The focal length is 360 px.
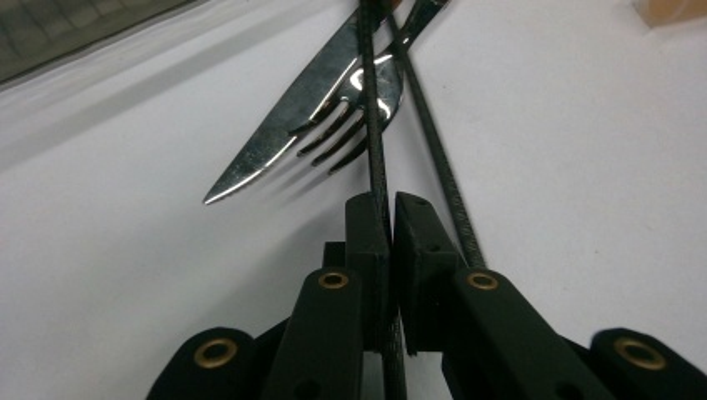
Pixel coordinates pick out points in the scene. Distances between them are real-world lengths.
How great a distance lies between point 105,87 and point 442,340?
146 millimetres

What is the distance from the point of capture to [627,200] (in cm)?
13.2

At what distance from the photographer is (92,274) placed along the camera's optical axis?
110 millimetres

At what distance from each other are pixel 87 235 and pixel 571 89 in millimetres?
188

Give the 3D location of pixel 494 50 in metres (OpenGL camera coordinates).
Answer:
(0.060, 0.064, -0.154)

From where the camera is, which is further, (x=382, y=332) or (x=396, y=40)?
(x=396, y=40)

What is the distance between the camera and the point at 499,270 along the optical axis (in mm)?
119

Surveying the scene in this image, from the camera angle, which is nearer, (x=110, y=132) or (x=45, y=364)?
(x=45, y=364)

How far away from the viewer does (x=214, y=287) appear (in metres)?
0.111

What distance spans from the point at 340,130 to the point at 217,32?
0.228 feet

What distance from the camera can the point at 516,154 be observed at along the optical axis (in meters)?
0.136

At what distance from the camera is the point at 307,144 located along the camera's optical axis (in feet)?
0.421

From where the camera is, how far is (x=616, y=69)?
0.509 feet

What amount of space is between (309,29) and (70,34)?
8.7cm

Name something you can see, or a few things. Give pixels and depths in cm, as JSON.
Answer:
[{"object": "knife blade", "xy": [279, 132], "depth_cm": 12.9}, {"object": "fork", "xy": [354, 129], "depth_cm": 13.3}]

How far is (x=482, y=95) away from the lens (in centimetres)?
14.5

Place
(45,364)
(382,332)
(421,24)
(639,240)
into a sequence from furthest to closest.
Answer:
(421,24)
(639,240)
(45,364)
(382,332)

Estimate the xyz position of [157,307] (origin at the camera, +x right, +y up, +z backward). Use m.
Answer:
(-0.059, -0.032, -0.108)
